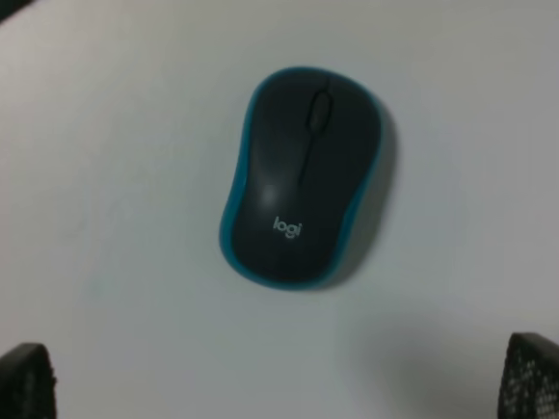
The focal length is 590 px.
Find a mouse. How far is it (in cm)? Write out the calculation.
Position in the image: (311, 144)
Opposite edges: (277, 287), (327, 71)
Size in the image = sqrt((327 - 277)**2 + (287 - 71)**2) = 222 px
Actual size ~ 9.3 cm
Distance from the camera = focal length * actual size / size in the image = 590 * 9.3 / 222 = 24.7 cm
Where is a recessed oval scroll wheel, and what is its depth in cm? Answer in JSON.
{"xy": [322, 101], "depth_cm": 23.7}
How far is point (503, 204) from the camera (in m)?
0.265
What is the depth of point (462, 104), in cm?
26.1
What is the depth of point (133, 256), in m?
0.275
